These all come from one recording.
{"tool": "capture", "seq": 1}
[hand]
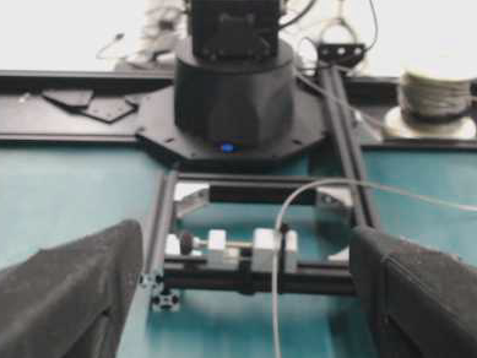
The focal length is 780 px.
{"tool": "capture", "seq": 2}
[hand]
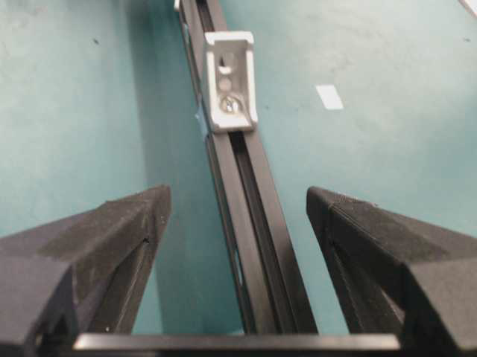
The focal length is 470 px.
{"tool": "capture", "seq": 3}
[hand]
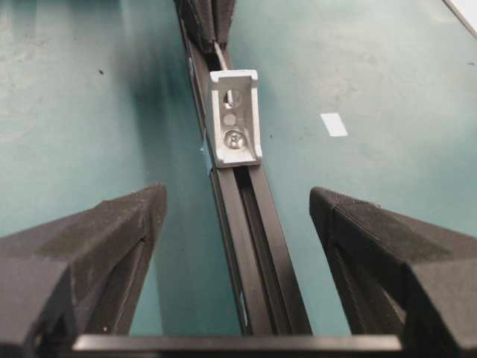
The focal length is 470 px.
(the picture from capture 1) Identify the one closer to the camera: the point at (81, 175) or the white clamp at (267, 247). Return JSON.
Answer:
{"estimate": "white clamp at (267, 247)"}
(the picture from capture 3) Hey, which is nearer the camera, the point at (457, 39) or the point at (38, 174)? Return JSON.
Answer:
{"estimate": "point at (38, 174)"}
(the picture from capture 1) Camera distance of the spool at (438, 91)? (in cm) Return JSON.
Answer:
{"estimate_cm": 82.8}
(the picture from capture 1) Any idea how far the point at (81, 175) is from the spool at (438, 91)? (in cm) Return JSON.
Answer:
{"estimate_cm": 38.1}
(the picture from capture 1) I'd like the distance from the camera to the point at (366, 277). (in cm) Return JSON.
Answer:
{"estimate_cm": 15.3}
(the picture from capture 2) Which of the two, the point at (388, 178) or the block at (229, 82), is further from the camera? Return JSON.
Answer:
{"estimate": "point at (388, 178)"}
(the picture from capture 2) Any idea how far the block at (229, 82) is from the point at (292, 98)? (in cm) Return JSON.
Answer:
{"estimate_cm": 7.3}
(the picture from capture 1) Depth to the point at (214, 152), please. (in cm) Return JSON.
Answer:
{"estimate_cm": 75.7}
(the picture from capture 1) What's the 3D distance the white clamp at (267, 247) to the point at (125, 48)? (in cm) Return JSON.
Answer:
{"estimate_cm": 64.3}
